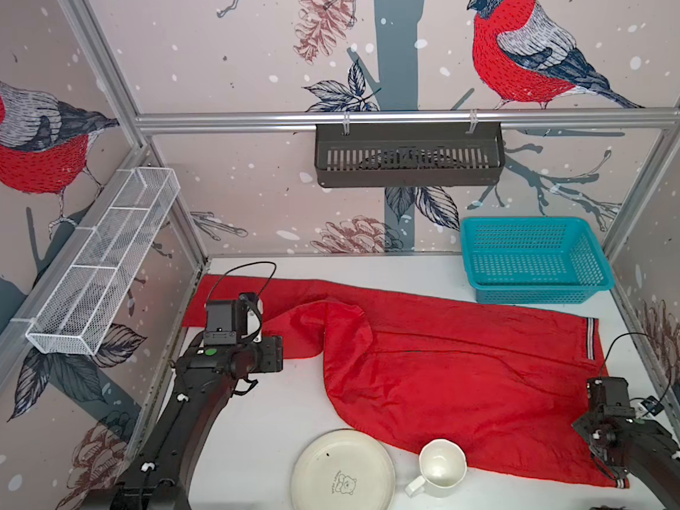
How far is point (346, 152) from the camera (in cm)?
97.4
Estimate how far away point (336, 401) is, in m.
0.907
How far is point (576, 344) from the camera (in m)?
1.028
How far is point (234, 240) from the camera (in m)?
1.263
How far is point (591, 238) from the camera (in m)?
1.139
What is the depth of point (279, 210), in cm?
119.3
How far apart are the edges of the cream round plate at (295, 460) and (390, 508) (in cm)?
20.7
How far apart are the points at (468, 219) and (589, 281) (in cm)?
35.8
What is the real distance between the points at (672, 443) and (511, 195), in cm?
73.9
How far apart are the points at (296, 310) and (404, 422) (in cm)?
33.1
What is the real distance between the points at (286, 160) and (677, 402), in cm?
109.0
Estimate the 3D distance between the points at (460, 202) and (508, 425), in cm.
60.4
